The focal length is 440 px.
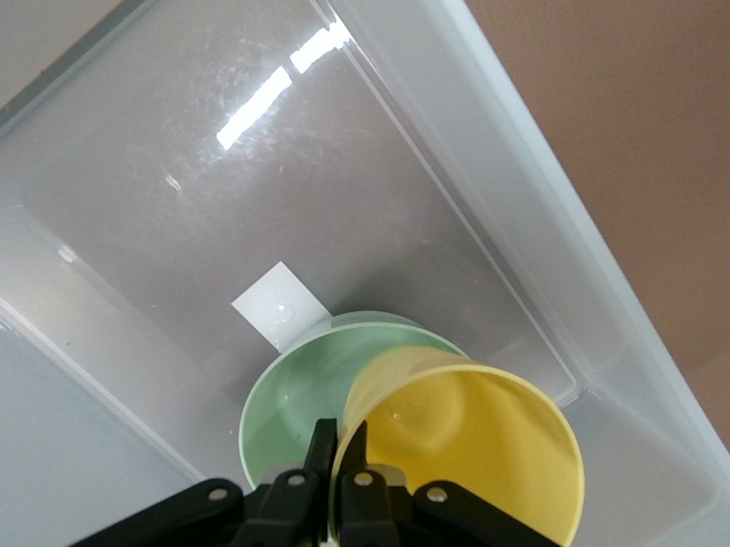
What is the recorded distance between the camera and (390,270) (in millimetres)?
231

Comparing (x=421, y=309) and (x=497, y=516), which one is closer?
(x=497, y=516)

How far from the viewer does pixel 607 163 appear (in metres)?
0.225

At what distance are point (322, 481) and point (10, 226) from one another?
196 mm

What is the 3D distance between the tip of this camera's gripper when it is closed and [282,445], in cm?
6.8

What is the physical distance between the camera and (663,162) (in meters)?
0.227

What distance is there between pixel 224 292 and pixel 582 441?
207 mm

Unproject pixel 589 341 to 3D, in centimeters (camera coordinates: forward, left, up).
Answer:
(22.1, -11.1, -3.2)

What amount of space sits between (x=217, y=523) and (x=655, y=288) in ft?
0.821

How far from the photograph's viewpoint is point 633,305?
0.448 feet

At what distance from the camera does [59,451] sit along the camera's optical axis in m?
0.207

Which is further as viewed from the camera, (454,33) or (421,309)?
(421,309)

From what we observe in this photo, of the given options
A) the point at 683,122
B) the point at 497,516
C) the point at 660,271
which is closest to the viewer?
the point at 497,516

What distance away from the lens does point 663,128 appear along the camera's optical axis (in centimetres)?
22.2

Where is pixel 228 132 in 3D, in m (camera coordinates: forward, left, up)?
(0.205, 0.065, 0.068)

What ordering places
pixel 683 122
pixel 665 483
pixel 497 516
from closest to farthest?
1. pixel 497 516
2. pixel 665 483
3. pixel 683 122

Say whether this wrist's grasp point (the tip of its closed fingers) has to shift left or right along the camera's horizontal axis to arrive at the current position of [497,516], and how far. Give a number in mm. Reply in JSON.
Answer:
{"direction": "right", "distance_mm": 40}

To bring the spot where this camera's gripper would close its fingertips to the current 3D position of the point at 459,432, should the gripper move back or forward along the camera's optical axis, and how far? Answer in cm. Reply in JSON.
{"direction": "forward", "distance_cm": 5.0}

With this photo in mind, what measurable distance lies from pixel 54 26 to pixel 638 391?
288 mm

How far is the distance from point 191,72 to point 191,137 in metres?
0.028

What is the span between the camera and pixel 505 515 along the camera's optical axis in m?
0.102

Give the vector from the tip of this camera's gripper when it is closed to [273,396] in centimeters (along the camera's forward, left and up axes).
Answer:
(5.5, 3.7, 0.4)

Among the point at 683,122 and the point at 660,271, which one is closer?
the point at 683,122

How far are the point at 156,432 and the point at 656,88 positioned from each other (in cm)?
31.9

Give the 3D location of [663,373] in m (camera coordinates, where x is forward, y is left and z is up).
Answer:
(0.145, -0.098, -0.031)

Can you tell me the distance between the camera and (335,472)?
0.421ft

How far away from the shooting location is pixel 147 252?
8.57 inches
